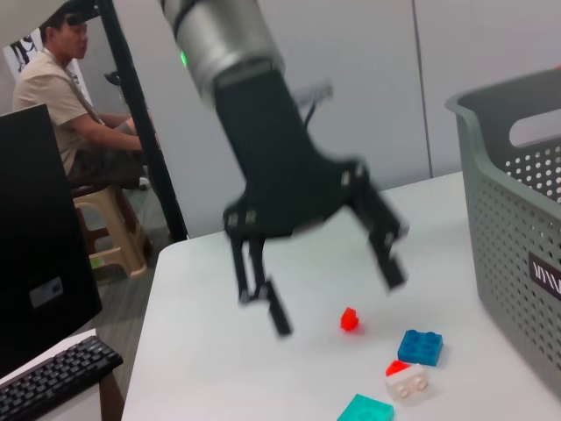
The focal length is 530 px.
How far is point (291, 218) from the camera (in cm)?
38.7
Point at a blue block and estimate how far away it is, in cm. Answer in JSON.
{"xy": [419, 348], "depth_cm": 45.0}
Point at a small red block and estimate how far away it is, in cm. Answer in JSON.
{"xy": [349, 320], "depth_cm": 50.4}
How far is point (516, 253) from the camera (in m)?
0.377
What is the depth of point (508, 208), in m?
0.370
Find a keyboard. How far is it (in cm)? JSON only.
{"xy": [30, 395], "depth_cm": 81.4}
